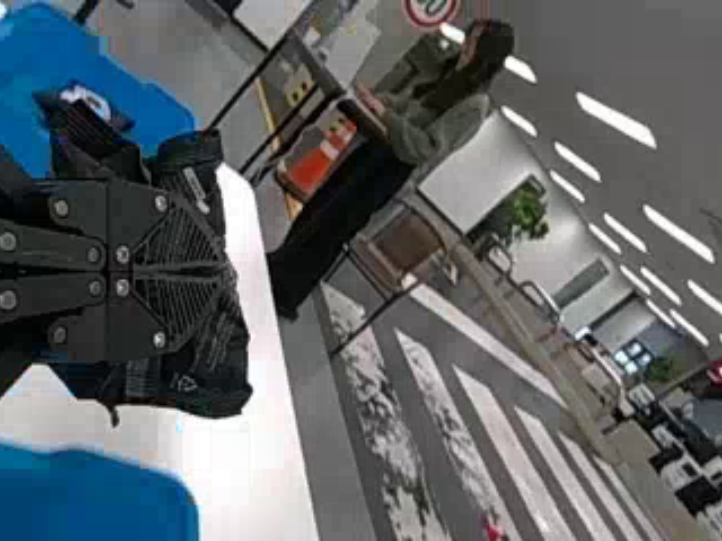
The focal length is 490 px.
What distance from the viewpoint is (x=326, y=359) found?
2.41 m

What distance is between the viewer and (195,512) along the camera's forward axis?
274 millimetres

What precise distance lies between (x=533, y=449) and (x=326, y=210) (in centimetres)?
275.7

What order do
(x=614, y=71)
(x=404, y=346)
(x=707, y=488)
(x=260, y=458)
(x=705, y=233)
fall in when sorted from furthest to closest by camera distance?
(x=707, y=488), (x=705, y=233), (x=614, y=71), (x=404, y=346), (x=260, y=458)

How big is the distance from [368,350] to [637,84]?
320.4cm

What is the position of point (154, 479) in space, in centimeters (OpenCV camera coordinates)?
(-11.4, 11.5, 27.1)

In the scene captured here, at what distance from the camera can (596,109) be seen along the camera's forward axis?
482.1cm

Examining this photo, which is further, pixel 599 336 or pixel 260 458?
pixel 599 336

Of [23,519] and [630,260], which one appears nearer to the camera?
[23,519]

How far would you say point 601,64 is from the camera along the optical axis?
4188 mm

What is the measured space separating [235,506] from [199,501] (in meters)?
0.03

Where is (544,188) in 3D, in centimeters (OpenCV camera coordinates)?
(261.9, -117.4, 689.7)

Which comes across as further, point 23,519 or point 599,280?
point 599,280

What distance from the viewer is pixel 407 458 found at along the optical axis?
2296 millimetres

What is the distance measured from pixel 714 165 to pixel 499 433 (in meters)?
2.83

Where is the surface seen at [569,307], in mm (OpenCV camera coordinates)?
(2991, 535, 6936)

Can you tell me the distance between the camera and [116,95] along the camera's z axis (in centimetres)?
69.8

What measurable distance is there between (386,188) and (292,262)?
550mm

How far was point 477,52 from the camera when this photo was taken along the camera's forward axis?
196.4 cm

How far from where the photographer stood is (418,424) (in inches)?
103.18

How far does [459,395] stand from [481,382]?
686 mm

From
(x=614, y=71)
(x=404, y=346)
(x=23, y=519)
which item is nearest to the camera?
(x=23, y=519)

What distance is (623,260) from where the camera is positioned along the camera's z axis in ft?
22.05
